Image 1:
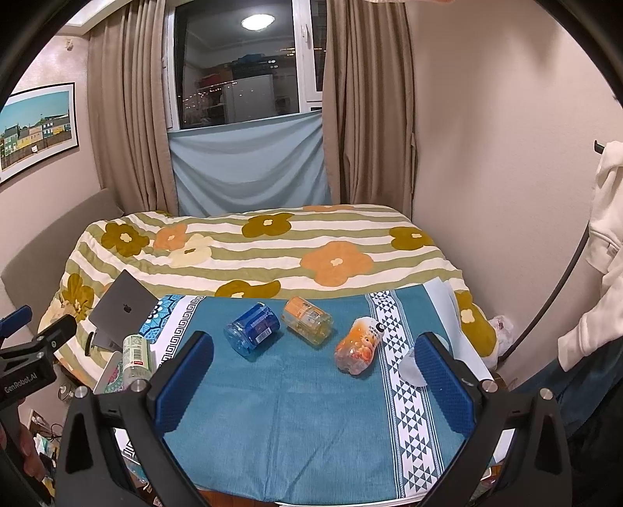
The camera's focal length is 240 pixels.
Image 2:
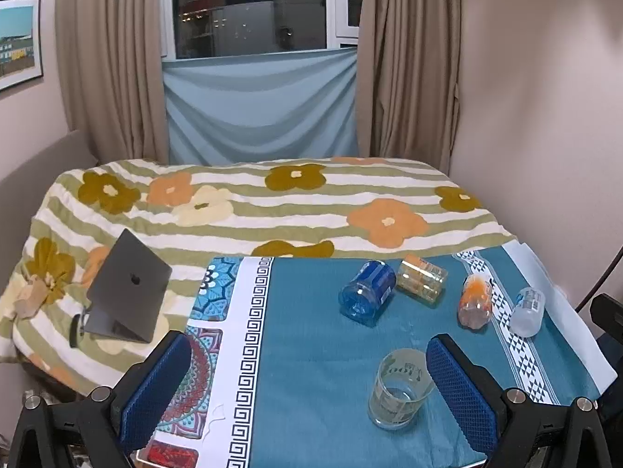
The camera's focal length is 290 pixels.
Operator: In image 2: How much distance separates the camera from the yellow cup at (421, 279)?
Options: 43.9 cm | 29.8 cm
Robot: 43.9 cm
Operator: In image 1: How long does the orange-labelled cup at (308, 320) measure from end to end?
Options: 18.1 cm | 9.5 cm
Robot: 9.5 cm
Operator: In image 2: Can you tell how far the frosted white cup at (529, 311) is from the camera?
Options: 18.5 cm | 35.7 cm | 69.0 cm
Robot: 35.7 cm
